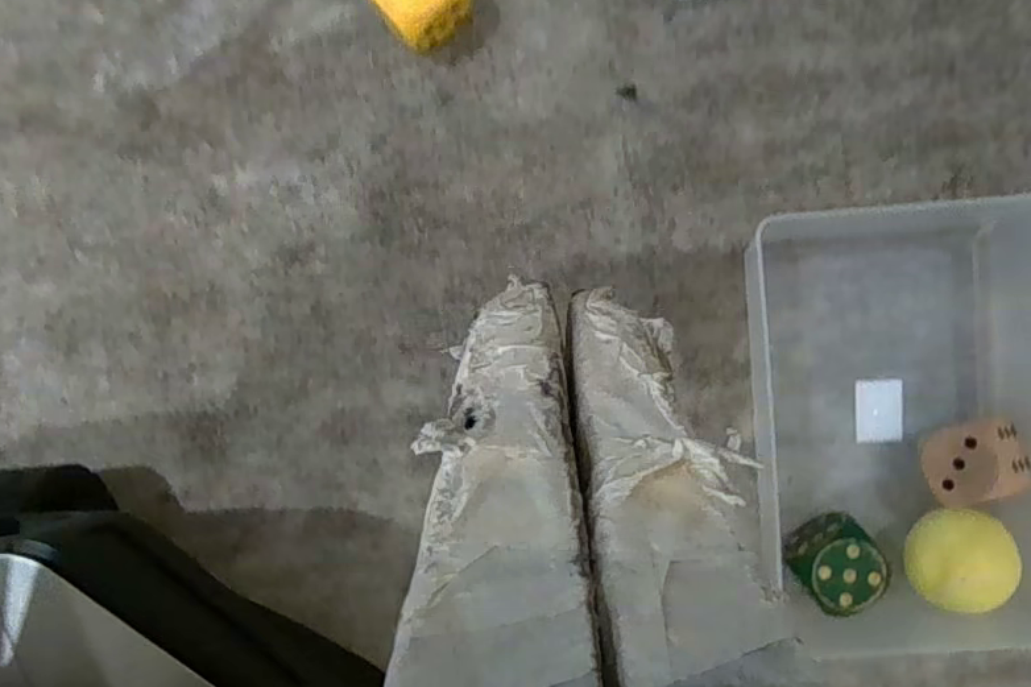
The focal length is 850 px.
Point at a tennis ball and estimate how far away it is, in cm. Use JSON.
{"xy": [961, 549], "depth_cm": 51.5}
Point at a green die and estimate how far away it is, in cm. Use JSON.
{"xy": [832, 555], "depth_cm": 52.3}
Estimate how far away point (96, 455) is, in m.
0.613
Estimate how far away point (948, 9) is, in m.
0.553
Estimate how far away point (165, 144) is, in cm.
59.6
